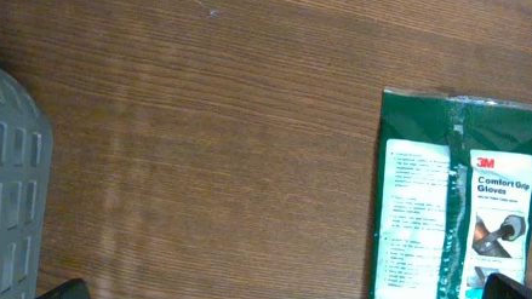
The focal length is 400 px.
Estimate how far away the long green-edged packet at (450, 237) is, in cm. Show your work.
Physical size ≈ 13.0 cm
Endpoints: (374, 232), (528, 244)
Size in the image = √((528 − 374)² + (244 − 232)²) = 154 px
Depth = focal length × physical size ÷ size in the image = 400 × 13.0 ÷ 154 = 33.8 cm
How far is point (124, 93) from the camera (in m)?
0.31
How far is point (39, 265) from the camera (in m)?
0.30
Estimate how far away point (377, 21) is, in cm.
33.7
